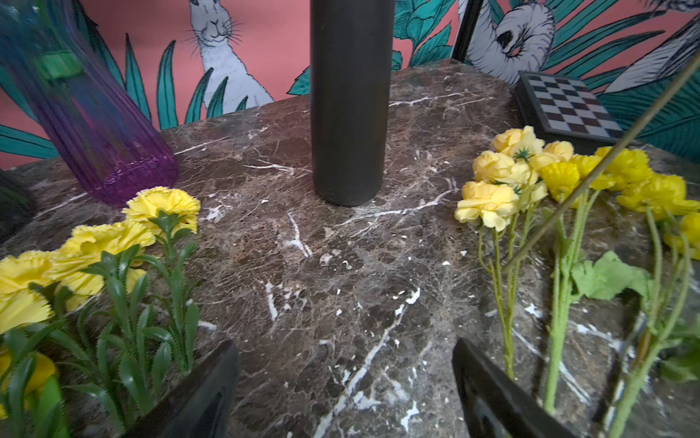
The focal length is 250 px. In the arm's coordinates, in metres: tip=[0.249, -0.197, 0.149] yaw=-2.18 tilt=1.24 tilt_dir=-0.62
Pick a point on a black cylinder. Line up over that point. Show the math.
Black cylinder: at (351, 25)
Where the gripper would land: (338, 410)
Error right in the image ≈ 0.004 m
Error up in the image ≈ 0.207 m
Image right, in the arm's axes = (cos(yaw), sin(yaw)) = (cos(-2.18), sin(-2.18)) = (-0.572, -0.820)
Image up, in the arm's axes = (-sin(yaw), cos(yaw)) = (0.820, -0.572)
Move = error right × image right + error up × image up = 0.004 × (-0.572, -0.820) + 0.207 × (0.820, -0.572) = (0.167, -0.122) m
New position = tip + move = (0.249, -0.197) + (0.167, -0.122) = (0.416, -0.319) m
Distance to move = √(0.167² + (-0.122)²) = 0.207 m
Lined up to begin with (within 0.02 m)? 0.207 ≥ 0.02, so no
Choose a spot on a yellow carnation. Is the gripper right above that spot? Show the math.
Yellow carnation: at (489, 203)
Where the gripper would land: (338, 410)
Error right in the image ≈ 0.167 m
Error up in the image ≈ 0.168 m
Image right, in the arm's axes = (cos(yaw), sin(yaw)) = (cos(-2.18), sin(-2.18)) = (-0.572, -0.820)
Image up, in the arm's axes = (-sin(yaw), cos(yaw)) = (0.820, -0.572)
Move = error right × image right + error up × image up = 0.167 × (-0.572, -0.820) + 0.168 × (0.820, -0.572) = (0.042, -0.233) m
New position = tip + move = (0.249, -0.197) + (0.042, -0.233) = (0.291, -0.430) m
Distance to move = √(0.042² + (-0.233)²) = 0.237 m
Lined up (within 0.02 m)? 0.237 ≥ 0.02, so no
